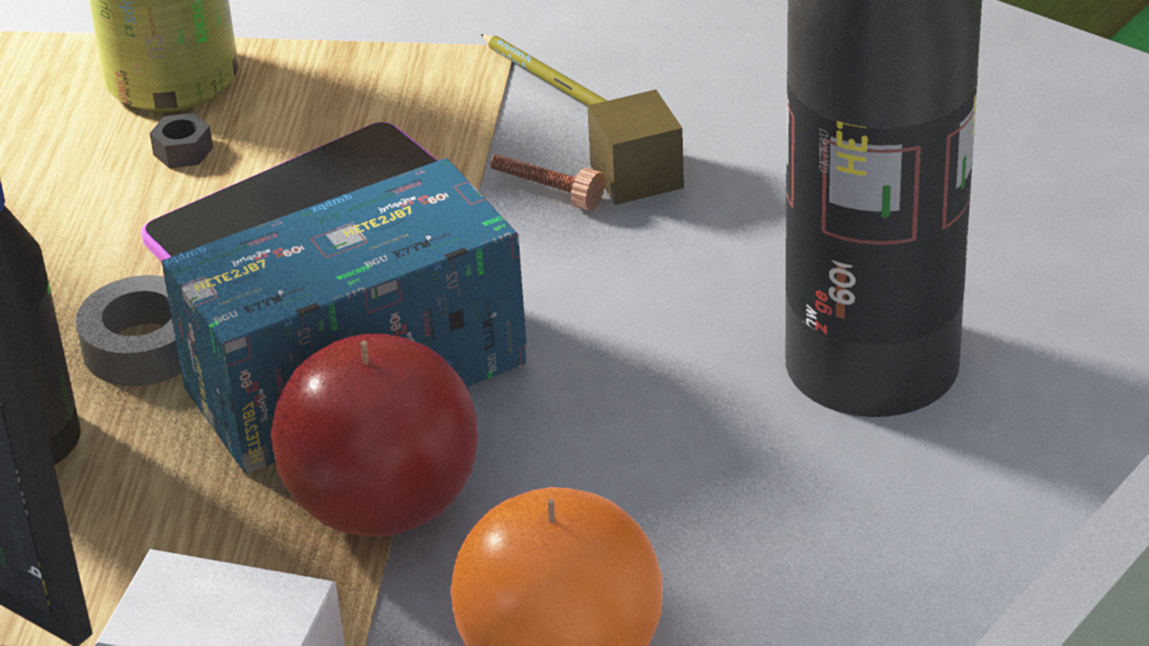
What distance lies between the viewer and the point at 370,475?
102.7 centimetres

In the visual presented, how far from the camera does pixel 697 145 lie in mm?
1281

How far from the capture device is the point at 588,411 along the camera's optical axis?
1132 mm

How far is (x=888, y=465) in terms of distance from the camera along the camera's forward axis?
1.097 m

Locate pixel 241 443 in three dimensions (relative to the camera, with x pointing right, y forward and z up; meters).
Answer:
(-0.139, 1.097, -0.050)

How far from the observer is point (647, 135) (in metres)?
1.229

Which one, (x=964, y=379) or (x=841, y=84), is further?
(x=964, y=379)

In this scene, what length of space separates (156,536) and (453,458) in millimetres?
134

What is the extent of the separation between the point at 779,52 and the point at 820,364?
27.5 cm

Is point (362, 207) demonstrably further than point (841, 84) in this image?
Yes

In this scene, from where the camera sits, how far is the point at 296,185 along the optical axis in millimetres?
1254

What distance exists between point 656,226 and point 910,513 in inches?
8.79

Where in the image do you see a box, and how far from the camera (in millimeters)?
[343, 286], 1087 millimeters

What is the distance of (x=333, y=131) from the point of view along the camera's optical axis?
1.302m

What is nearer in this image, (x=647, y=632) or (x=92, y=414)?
(x=647, y=632)

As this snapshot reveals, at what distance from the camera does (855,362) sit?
110.4 centimetres

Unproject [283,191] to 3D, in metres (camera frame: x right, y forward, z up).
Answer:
(-0.138, 1.251, 0.063)

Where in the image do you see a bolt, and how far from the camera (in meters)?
[578,187], 1.233 meters

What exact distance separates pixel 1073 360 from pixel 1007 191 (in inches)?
4.93
